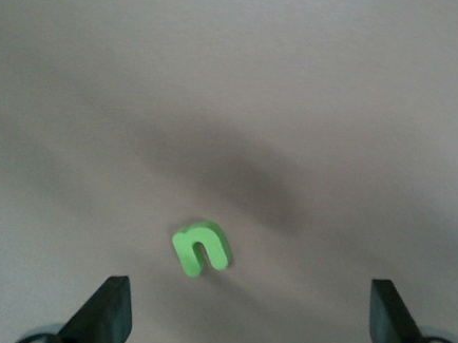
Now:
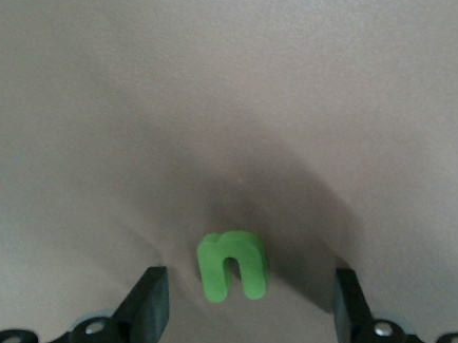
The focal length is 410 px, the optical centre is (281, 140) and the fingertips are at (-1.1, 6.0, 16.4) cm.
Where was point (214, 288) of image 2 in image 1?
[191, 266]
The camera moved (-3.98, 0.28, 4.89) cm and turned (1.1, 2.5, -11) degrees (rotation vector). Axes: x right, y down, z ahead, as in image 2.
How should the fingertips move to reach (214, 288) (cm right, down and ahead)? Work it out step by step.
In image 1: (191, 266)
Lens distortion: small
Without the rotation = (191, 266) rotated by (-1.1, -2.5, 11) degrees = (148, 255)
Shift in x = 148 − 214 = -66 px
Pixels from centre = 148 − 281 = -133 px
Depth = (focal length × move right − pixels from centre × move ahead) ÷ shift = (410 × (-3.98) − (-133) × 4.89) ÷ (-66) = (-1631.8 − (-650.37)) ÷ (-66) = -981.43 ÷ (-66) = 14.9 cm
Right of the camera = (x − centre x) × depth ÷ focal length = (214 − 281) × 14.9 ÷ 410 = -2.4 cm
Down from the camera = (y − centre y) × depth ÷ focal length = (288 − 140) × 14.9 ÷ 410 = 5.4 cm
From the fingertips = (right, down, depth) − fingertips = (-2.4, 5.4, 14.9) − (-1.1, 6.0, 16.4) = (-1.3, -0.6, -1.5) cm
Between the fingers? yes
